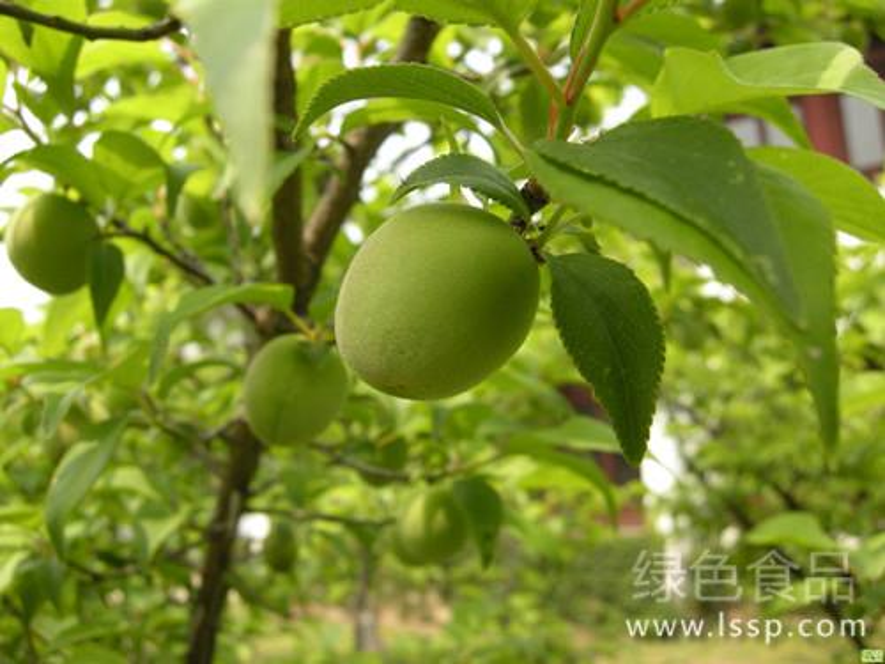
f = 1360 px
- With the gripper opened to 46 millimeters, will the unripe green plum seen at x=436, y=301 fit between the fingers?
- yes
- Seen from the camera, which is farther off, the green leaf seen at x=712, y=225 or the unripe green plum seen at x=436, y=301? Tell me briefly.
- The unripe green plum is the more distant one.
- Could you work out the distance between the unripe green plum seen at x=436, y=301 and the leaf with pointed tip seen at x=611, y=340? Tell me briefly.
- Best guess: 36 millimeters.
